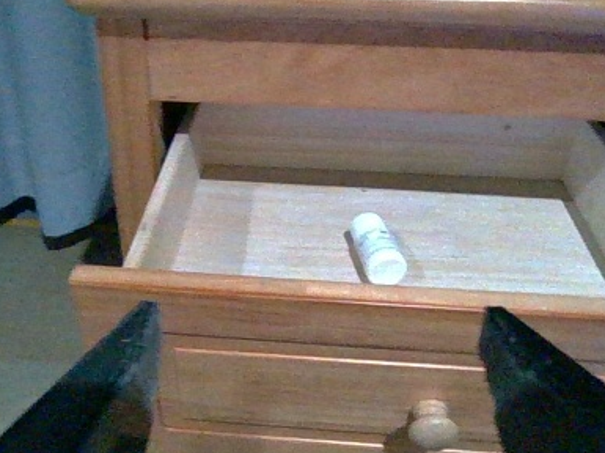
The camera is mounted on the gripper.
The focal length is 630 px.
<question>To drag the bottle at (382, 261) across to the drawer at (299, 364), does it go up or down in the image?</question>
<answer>down</answer>
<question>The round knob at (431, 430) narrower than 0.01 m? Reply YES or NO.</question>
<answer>NO</answer>
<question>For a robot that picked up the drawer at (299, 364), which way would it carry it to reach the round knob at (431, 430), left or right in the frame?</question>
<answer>right</answer>
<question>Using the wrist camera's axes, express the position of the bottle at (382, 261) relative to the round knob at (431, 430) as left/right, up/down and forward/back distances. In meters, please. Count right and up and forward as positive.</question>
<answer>-0.002, 0.072, 0.116</answer>
